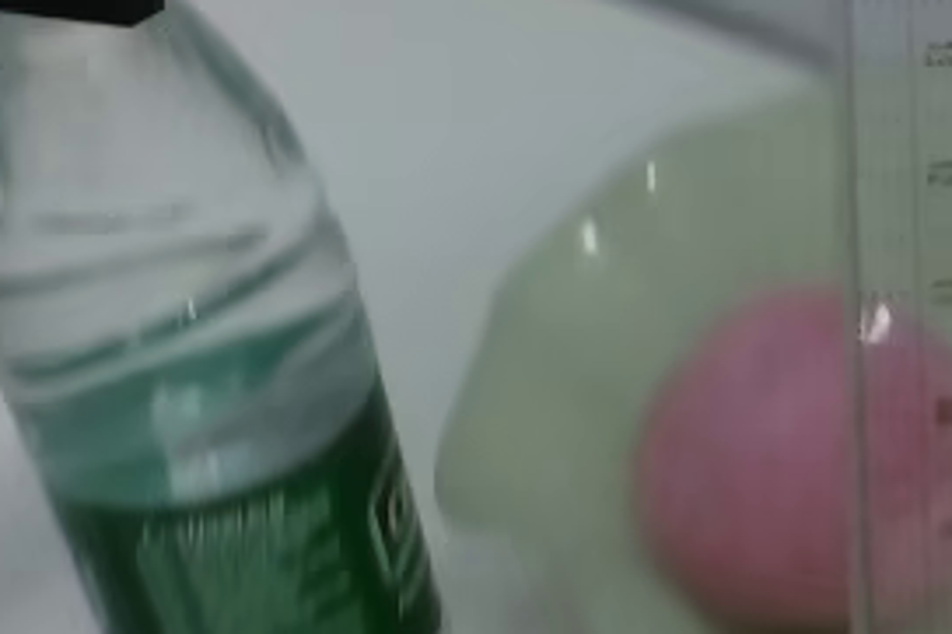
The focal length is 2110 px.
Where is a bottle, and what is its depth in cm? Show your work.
Location: (162, 264)
Edges: (38, 471), (380, 380)
Apparent span = sqrt((380 - 38)**2 + (471 - 380)**2) = 354 px
Real span ~ 5.7 cm
Depth = focal length * real span / apparent span = 2110 * 5.7 / 354 = 34.0 cm
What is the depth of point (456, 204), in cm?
57.1
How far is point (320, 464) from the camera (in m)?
0.34
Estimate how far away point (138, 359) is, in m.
0.32
